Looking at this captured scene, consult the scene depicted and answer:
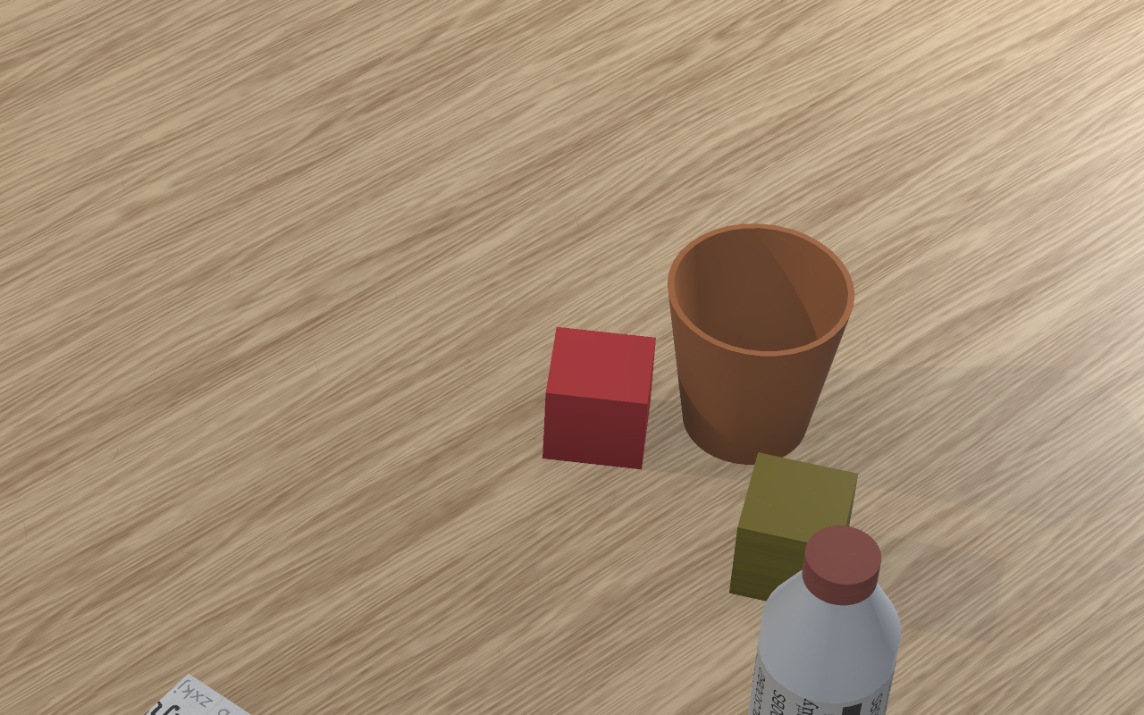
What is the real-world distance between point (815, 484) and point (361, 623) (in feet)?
0.696

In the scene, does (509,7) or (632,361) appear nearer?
(632,361)

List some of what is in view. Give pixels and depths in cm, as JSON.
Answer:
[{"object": "block", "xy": [598, 398], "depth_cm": 129.3}, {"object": "cube", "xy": [785, 520], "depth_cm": 124.6}]

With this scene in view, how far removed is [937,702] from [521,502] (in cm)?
21.5

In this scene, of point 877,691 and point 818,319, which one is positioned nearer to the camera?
point 877,691

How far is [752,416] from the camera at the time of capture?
129.7 centimetres

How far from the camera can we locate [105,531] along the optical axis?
50.63 inches

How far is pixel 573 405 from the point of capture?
129.8 cm

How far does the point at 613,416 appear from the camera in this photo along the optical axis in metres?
1.301

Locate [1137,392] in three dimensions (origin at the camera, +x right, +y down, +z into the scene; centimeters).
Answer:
(27.6, 1.7, 137.2)

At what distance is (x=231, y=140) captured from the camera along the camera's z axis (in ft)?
4.830

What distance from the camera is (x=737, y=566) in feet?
4.135

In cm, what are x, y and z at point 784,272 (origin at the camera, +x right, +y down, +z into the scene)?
(10.0, -4.0, 132.6)

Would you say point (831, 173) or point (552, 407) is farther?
point (831, 173)

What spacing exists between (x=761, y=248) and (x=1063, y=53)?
0.313m

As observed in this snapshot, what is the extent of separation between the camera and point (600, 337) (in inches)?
51.97

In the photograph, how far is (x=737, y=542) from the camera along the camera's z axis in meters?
1.249

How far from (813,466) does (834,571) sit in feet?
0.571
